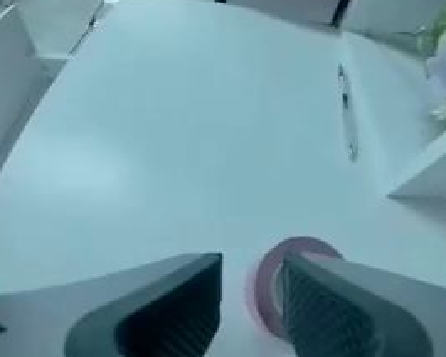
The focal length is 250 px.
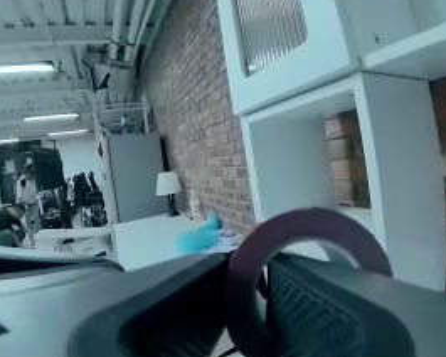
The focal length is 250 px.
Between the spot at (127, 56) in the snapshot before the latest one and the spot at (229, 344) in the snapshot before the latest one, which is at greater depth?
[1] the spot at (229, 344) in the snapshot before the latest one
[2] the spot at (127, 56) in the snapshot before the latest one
2
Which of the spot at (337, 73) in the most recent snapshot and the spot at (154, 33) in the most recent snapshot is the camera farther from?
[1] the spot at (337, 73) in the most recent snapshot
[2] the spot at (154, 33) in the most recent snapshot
2
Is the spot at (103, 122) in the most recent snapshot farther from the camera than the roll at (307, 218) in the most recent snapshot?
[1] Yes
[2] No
1
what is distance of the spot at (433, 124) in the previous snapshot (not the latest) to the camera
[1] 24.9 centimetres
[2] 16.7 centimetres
1
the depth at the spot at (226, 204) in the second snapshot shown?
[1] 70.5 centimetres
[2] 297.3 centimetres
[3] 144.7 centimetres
3
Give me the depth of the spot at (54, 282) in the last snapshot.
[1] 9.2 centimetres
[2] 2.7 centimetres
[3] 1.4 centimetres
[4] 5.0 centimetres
1
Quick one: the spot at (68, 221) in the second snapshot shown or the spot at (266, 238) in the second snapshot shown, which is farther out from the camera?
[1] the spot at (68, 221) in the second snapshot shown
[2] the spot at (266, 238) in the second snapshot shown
1
